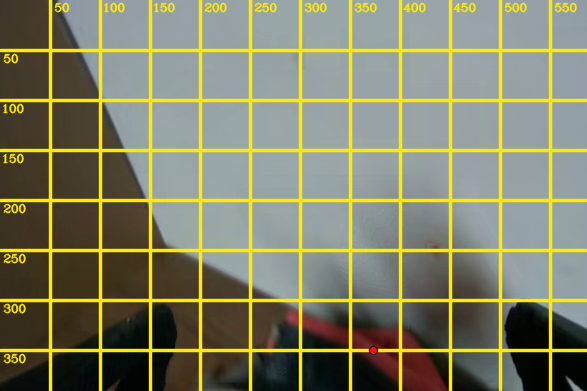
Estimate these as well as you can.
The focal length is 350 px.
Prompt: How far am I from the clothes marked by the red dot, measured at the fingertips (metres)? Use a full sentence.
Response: From the fingertips, the distance to the clothes marked by the red dot comes to 0.207 metres.

